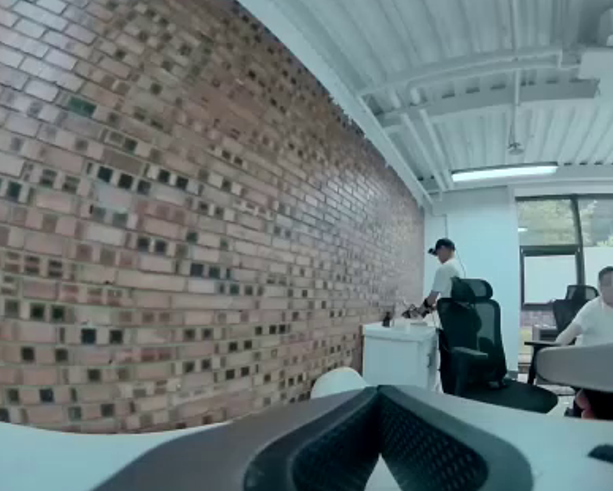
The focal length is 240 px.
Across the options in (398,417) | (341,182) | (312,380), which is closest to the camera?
(398,417)

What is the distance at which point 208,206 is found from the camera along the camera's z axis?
96.7cm

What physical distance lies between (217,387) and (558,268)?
3957mm

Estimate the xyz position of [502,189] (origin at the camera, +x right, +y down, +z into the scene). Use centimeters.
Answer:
(272.1, -87.6, 262.0)

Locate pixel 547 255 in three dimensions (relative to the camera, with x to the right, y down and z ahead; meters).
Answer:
(3.266, 0.084, 2.229)

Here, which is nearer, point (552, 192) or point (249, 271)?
point (249, 271)

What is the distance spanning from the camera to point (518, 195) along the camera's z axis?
2.59 meters

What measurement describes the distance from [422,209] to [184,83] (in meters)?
3.28

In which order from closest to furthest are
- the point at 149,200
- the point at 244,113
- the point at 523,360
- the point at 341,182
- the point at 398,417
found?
1. the point at 398,417
2. the point at 149,200
3. the point at 244,113
4. the point at 341,182
5. the point at 523,360

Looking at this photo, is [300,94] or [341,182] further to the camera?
[341,182]

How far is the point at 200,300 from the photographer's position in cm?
92.0

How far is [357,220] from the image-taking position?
1835 millimetres

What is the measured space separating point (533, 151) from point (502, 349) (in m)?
2.55

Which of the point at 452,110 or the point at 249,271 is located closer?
the point at 249,271

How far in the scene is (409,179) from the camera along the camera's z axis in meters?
2.64

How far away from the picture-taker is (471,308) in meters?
1.32

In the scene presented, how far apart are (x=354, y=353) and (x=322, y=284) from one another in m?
0.68

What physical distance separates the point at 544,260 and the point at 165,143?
13.272ft

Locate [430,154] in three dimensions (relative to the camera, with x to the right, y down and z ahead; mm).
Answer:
(1423, -1132, 2516)

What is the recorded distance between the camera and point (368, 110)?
1.77 m

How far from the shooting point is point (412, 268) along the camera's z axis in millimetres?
2827

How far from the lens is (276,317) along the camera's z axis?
1195 mm

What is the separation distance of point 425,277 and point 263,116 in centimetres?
299.9
